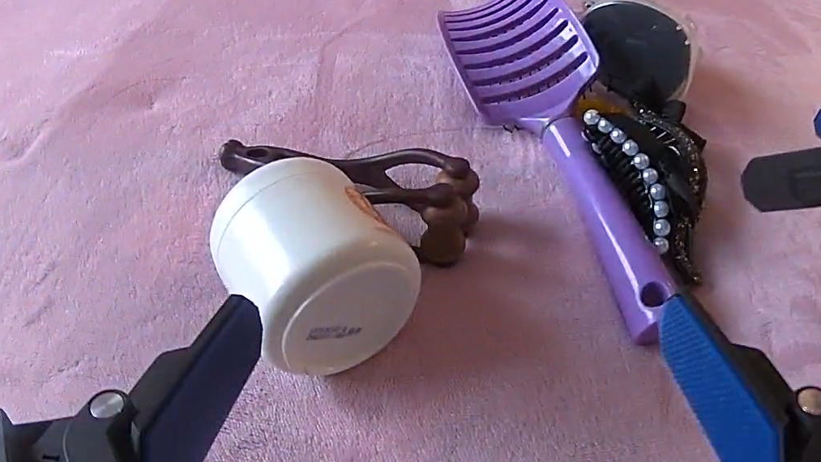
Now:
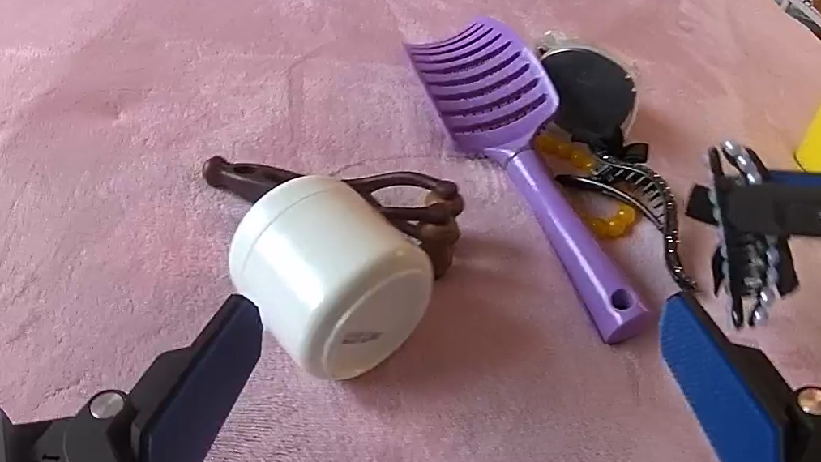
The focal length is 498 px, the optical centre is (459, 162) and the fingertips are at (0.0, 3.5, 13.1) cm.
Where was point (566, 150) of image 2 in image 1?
[613, 118]
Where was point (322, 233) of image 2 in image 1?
[290, 218]
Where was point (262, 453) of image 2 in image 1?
[228, 445]
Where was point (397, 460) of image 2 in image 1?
out of view
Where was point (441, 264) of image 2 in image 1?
[450, 251]
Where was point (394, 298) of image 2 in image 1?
[367, 291]
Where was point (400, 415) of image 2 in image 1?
[379, 419]
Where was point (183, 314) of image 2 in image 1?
[179, 301]
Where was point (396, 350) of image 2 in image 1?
[385, 347]
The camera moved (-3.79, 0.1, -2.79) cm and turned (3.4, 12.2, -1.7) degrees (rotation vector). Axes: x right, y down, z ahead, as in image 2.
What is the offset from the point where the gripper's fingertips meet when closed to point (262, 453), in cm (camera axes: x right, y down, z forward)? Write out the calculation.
In image 1: (228, 445)
Lens distortion: too large to triangulate
Depth ≈ 13.3 cm
Right of the camera ≈ -6.4 cm
Down from the camera ≈ 9.5 cm
Offset = (right, down, depth) − fingertips = (-6.4, 9.5, 13.3) − (0.0, 3.5, 13.1) = (-6.4, 6.0, 0.2) cm
Would the fingertips close on that exact spot? no
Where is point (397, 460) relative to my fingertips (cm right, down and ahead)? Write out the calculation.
In image 1: out of view, so can't triangulate
Depth ≈ 14.4 cm
Right of the camera ≈ -2.1 cm
Down from the camera ≈ 10.0 cm
Offset = (right, down, depth) − fingertips = (-2.1, 10.0, 14.4) − (0.0, 3.5, 13.1) = (-2.1, 6.5, 1.3) cm
Would the fingertips close on that exact spot? no
